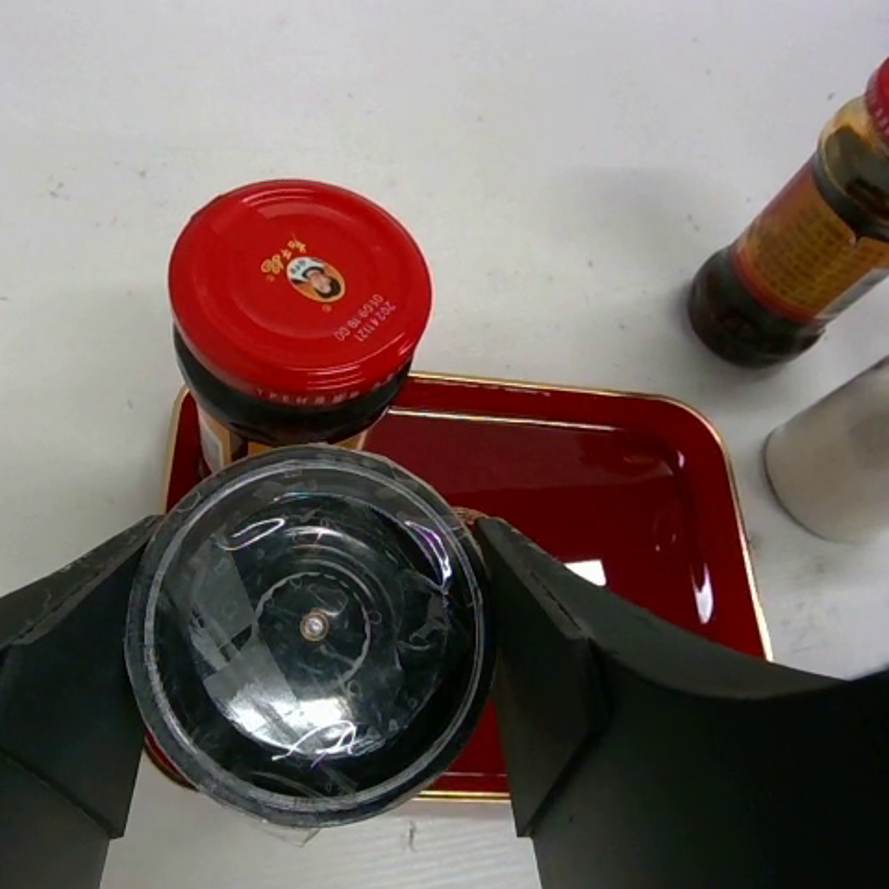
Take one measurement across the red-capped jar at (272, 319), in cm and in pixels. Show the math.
Real size ≈ 6.5 cm
Opposite edges: (175, 336), (431, 293)
Apparent size = √((431 − 175)² + (336 − 293)²) = 260 px
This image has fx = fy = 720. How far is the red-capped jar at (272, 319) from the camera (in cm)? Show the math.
Depth = focal length × real size ÷ apparent size = 720 × 6.5 ÷ 260 = 18.0 cm
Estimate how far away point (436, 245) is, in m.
0.369
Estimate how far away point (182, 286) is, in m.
0.174
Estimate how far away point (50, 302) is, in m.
0.324
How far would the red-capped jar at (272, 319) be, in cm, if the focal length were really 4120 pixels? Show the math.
Depth = focal length × real size ÷ apparent size = 4120 × 6.5 ÷ 260 = 103.0 cm
